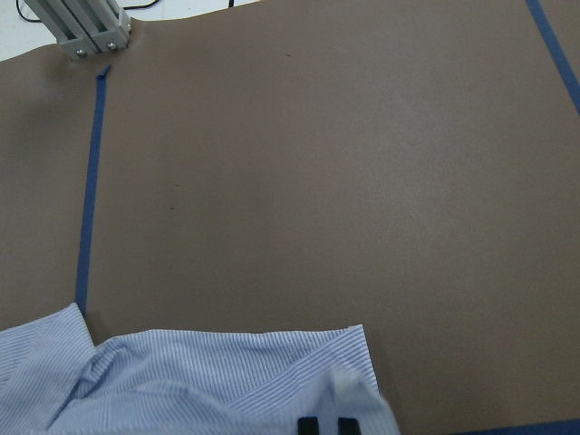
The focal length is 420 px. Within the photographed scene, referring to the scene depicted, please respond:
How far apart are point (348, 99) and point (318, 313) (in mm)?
180

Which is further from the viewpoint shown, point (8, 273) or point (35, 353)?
point (8, 273)

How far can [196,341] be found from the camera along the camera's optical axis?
29.2 centimetres

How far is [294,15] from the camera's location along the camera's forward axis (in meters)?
0.40

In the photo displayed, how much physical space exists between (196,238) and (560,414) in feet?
0.86

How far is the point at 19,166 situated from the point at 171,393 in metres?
0.26

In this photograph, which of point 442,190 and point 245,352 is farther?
point 442,190

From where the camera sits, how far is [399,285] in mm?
284

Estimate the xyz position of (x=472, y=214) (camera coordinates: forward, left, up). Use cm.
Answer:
(29.4, -12.7, 0.1)

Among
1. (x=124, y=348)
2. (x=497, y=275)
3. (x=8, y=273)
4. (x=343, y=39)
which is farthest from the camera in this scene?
(x=343, y=39)

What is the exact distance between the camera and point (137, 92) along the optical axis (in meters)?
0.40

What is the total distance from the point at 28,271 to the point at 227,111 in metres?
0.21

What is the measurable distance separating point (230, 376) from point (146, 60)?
1.017 feet

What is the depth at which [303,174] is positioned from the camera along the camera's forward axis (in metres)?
0.33

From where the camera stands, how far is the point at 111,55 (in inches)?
16.64

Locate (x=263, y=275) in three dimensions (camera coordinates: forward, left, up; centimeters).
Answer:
(30.3, 2.0, -4.3)

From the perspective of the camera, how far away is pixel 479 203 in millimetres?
297

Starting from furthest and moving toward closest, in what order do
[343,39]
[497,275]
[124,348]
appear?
[343,39]
[124,348]
[497,275]

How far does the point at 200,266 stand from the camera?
31.5 centimetres

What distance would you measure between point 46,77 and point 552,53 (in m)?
0.47

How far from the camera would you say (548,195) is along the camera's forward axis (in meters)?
0.29

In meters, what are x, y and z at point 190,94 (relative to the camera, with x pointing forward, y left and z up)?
(0.385, 0.092, 0.112)

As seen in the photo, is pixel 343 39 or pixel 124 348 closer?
pixel 124 348
